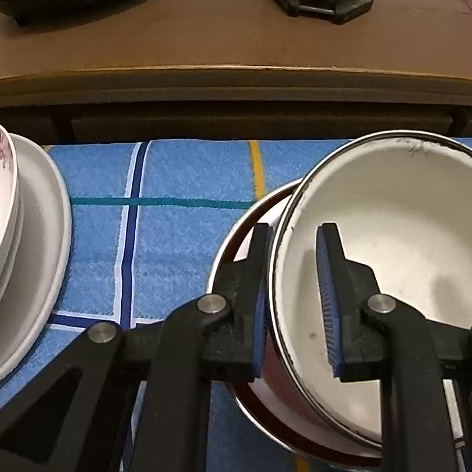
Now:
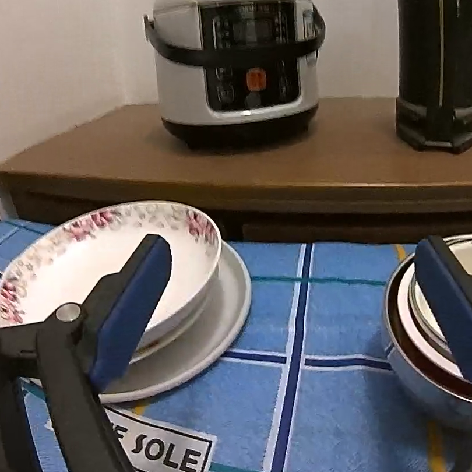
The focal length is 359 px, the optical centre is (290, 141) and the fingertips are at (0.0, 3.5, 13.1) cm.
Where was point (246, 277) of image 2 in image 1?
[65, 203]
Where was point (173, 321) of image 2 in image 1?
out of view
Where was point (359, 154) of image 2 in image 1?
[216, 16]
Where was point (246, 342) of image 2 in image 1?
[70, 301]
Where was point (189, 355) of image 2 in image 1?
[15, 329]
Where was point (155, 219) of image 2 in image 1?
out of view
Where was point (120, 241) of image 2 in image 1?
out of view
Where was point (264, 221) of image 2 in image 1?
[96, 112]
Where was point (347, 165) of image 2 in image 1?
[199, 32]
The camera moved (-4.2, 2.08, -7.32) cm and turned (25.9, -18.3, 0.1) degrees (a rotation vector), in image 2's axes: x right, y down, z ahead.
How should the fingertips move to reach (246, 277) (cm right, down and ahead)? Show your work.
Same point in image 1: (65, 203)
Lens distortion: large, but it mostly cancels out here
Corrected for the turn = (65, 203) rotated by (-25.9, 18.3, -0.1) degrees = (177, 375)
Parallax in y = 375 - 277 = 98 px
Pixels from centre = 375 - 141 = 234 px
Depth = (focal length * move down - pixels from centre * move ahead) / parallax = (359 * 2.08 - 234 * (-7.32)) / 98 = (746.72 - (-1712.88)) / 98 = 2459.6 / 98 = 25.1 cm
Right of the camera: about -3.3 cm
Down from the camera: about 10.0 cm
Offset = (right, down, depth) - fingertips = (-3.3, 10.0, 25.1) - (0.0, 3.5, 13.1) = (-3.3, 6.5, 12.0) cm
Between the fingers? no
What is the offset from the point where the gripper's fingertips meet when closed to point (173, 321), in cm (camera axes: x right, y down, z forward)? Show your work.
Same point in image 1: out of view, so can't triangulate
Estimated depth: about 16.3 cm
Right of the camera: about -6.1 cm
Down from the camera: about 9.4 cm
Offset = (right, down, depth) - fingertips = (-6.1, 9.4, 16.3) - (0.0, 3.5, 13.1) = (-6.1, 5.9, 3.2) cm
Between the fingers? no
